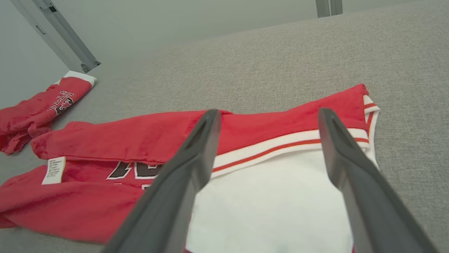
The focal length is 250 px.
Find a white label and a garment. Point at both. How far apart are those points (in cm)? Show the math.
White label: pixel (56, 162), depth ≈ 28.6 cm
Garment: pixel (19, 123), depth ≈ 39.6 cm
Offset across the image ≈ 16.5 cm
Depth offset = 39.6 − 28.6 = 11.0 cm
Distance = √(offset across the image² + depth offset²) = √(16.5² + 11.0²) = 19.8 cm
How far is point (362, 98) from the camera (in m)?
0.226
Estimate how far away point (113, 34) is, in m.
0.970
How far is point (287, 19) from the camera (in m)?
0.780
